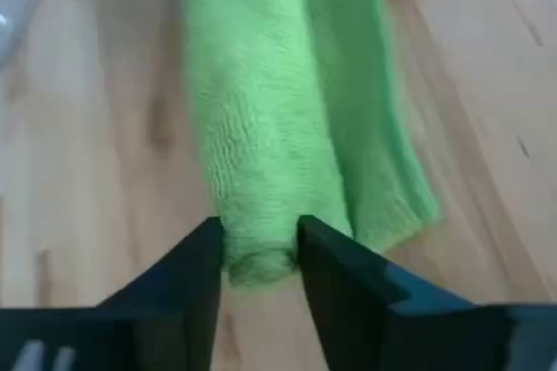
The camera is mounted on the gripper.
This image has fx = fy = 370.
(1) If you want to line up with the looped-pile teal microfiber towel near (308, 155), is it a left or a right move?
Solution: Right.
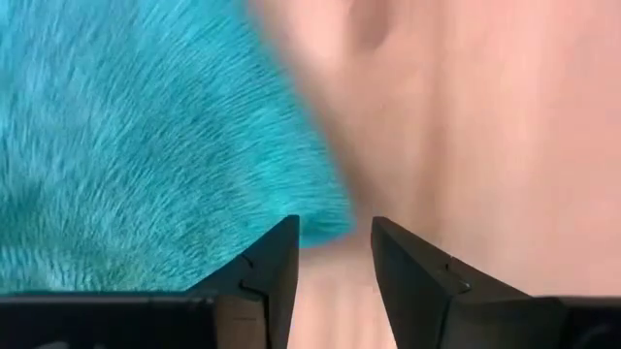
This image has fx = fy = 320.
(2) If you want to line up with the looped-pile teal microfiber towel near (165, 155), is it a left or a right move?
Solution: Left.
